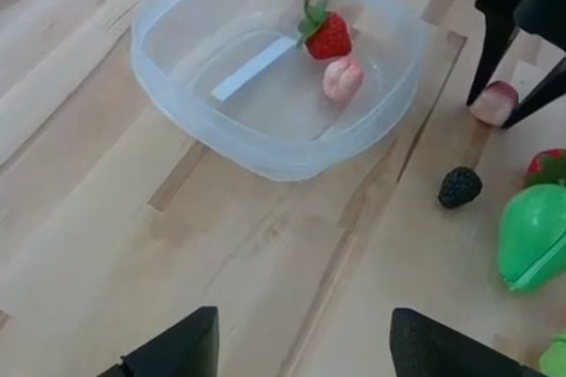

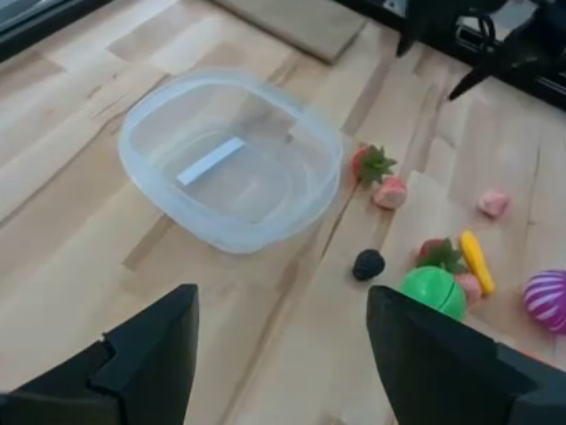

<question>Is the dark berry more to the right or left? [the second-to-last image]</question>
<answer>right</answer>
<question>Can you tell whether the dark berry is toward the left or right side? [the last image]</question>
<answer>right</answer>
